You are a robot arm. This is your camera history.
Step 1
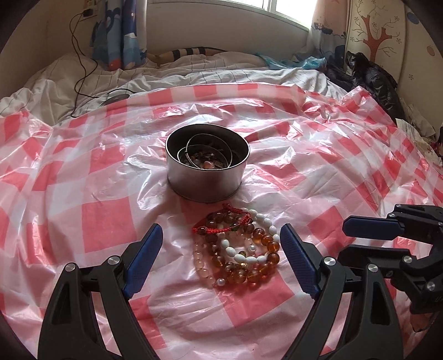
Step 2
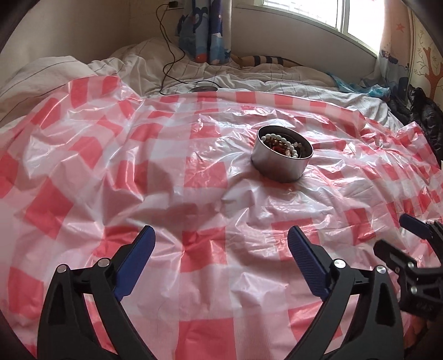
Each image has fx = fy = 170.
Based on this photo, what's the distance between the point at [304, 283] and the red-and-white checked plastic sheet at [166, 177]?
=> 0.211 meters
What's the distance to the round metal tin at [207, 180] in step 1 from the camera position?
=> 0.171 meters
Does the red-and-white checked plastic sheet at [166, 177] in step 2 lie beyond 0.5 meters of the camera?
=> Nope
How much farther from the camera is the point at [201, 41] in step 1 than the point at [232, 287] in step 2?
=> 0.576 meters
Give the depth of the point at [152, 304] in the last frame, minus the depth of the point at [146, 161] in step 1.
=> -0.087 meters
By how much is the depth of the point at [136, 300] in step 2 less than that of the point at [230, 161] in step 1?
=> 0.099 meters
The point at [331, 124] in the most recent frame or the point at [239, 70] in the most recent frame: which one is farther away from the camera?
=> The point at [239, 70] in the most recent frame
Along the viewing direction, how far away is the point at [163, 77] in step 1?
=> 0.544 meters
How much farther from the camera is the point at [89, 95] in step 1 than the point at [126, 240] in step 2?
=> 0.240 meters
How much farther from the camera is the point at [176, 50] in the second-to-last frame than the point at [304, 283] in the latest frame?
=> 0.554 meters
